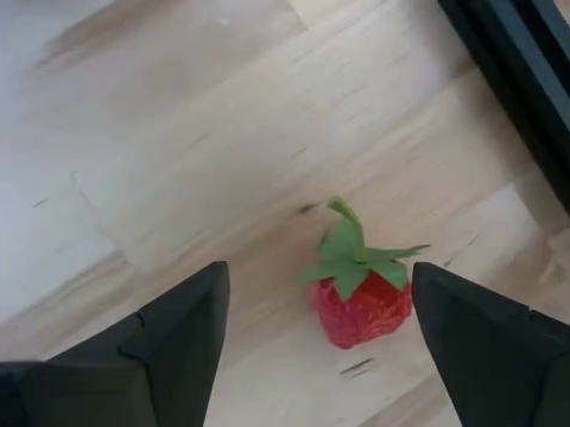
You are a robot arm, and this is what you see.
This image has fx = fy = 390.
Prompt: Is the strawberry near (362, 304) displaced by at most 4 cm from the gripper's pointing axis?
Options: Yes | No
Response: Yes

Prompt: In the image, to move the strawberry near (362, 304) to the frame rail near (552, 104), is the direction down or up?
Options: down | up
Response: up

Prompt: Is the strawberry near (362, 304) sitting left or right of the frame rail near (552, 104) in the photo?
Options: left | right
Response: left

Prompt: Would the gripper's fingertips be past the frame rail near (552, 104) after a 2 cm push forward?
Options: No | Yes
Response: No

